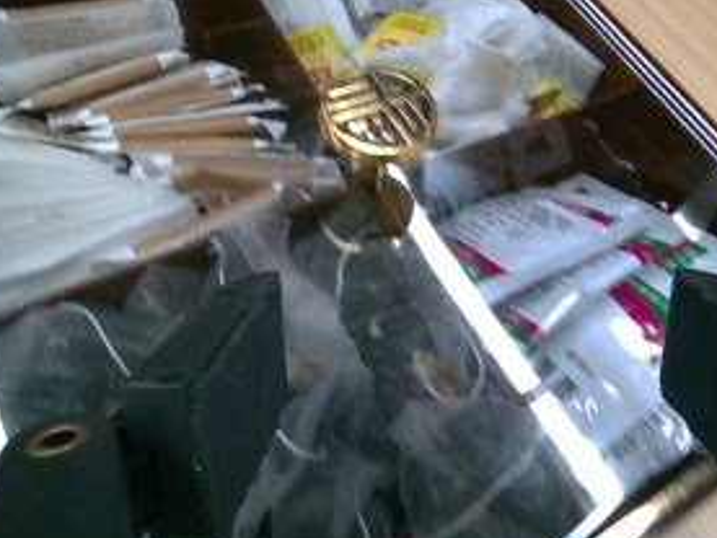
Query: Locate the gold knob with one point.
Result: (379, 115)
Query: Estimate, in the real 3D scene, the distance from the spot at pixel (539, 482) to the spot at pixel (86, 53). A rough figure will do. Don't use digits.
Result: twenty-one centimetres
